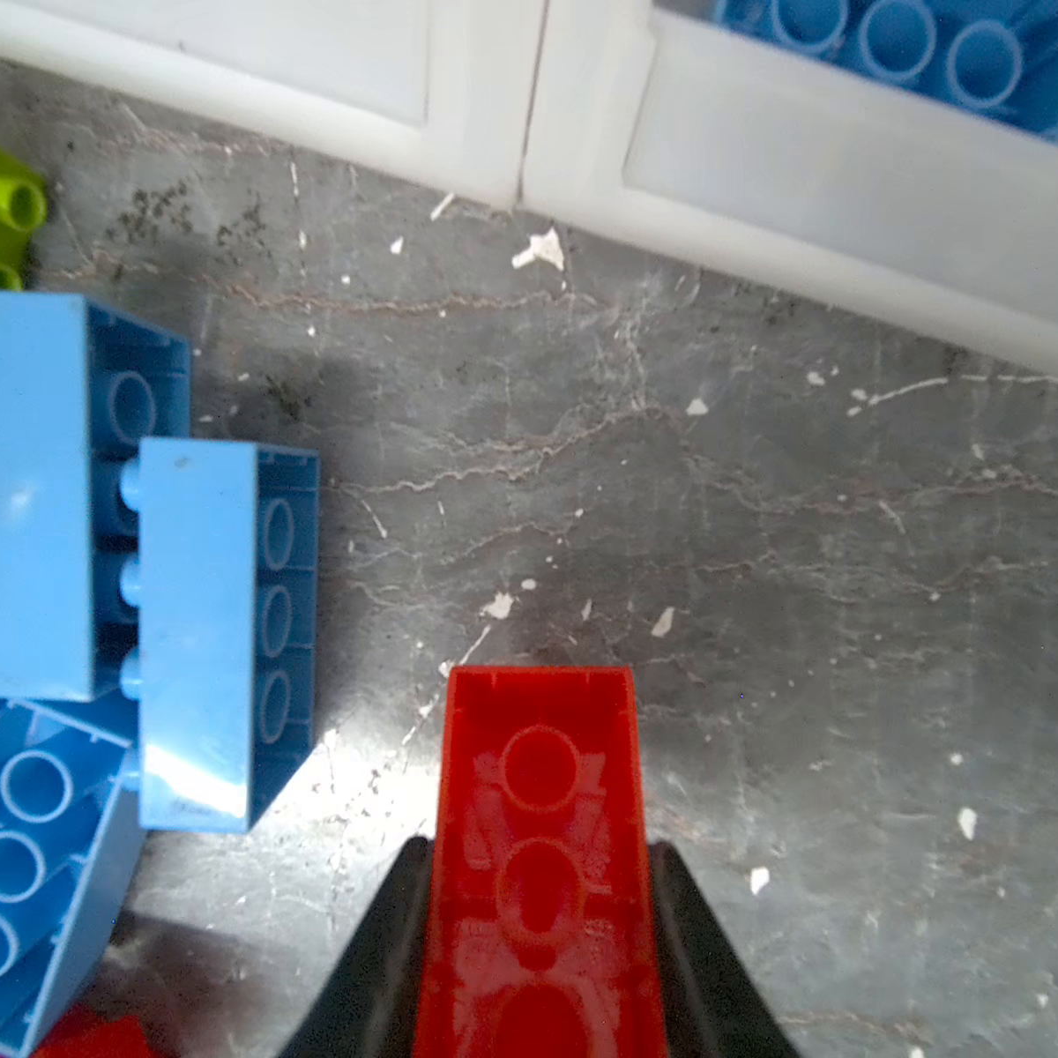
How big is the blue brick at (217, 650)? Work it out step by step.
Physical span ≈ 6.3 cm
Edges: (212, 830), (223, 441)
Span in the image = √((223 − 212)² + (830 − 441)²) = 389 px
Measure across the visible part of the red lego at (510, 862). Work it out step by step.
Physical span ≈ 2.9 cm
Edges: (433, 862), (646, 862)
Span in the image = 646 − 433 = 213 px
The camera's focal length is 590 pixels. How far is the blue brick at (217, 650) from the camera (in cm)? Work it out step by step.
Distance = focal length × physical span / span in the image = 590 × 6.3 / 389 = 9.6 cm
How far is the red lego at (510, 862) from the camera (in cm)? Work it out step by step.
Distance = focal length × physical span / span in the image = 590 × 2.9 / 213 = 8.0 cm
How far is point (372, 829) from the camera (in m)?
0.136
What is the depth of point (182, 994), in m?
0.138
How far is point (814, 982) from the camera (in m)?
0.142
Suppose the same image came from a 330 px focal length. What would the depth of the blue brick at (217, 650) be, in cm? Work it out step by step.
Distance = focal length × physical span / span in the image = 330 × 6.3 / 389 = 5.3 cm
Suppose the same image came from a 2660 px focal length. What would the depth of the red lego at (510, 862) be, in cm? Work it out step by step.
Distance = focal length × physical span / span in the image = 2660 × 2.9 / 213 = 36.2 cm
